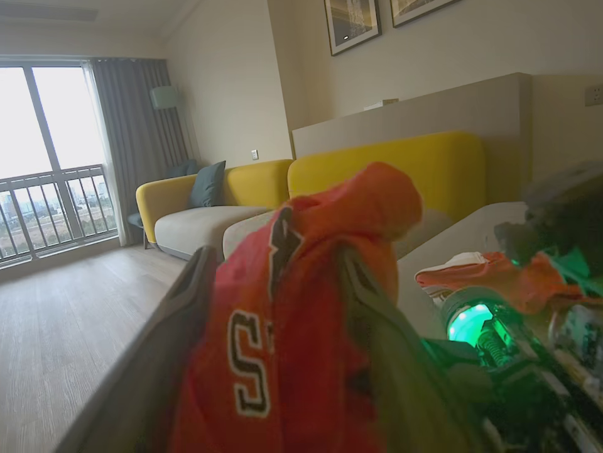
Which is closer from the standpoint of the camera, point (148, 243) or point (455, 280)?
point (455, 280)

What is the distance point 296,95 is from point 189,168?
62.43 inches

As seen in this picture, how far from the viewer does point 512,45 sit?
5.070 feet

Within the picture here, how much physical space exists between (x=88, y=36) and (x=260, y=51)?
1.913 metres

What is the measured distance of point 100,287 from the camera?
215.8 cm

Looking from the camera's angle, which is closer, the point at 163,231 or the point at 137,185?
the point at 163,231

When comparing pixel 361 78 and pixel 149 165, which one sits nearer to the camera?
pixel 361 78

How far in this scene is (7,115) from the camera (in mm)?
2735

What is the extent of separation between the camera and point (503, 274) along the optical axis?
526 mm

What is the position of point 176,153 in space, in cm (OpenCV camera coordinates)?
(-153.3, -89.6, 365.9)

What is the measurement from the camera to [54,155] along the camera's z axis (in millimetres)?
3036

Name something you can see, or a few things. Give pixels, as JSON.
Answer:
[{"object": "grey seat", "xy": [481, 227]}, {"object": "yellow sofa", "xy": [387, 158]}, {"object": "clothing", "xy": [286, 314]}]

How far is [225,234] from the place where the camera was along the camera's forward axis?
1823 mm

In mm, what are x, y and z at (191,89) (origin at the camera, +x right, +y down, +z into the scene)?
(-1247, -1550, 3368)

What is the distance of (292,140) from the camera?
2.490 metres

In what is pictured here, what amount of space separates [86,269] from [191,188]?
47.26 inches

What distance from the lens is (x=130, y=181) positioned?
3354 millimetres

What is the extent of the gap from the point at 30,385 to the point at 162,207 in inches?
73.89
